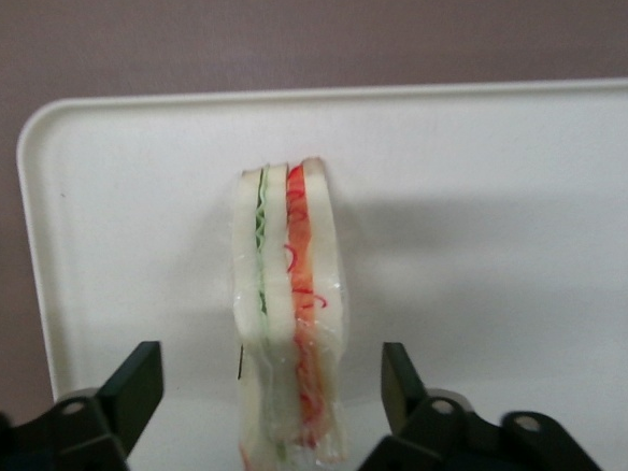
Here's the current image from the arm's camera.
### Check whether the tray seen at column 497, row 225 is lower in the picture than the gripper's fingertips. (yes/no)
no

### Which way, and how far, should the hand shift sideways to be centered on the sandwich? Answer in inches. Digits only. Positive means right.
0.2

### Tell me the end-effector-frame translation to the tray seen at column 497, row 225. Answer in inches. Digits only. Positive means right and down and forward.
(4.9, -1.3, 3.5)

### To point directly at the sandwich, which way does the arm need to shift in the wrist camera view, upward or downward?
up

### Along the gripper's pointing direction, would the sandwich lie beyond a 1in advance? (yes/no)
no

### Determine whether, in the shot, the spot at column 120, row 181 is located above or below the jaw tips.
above

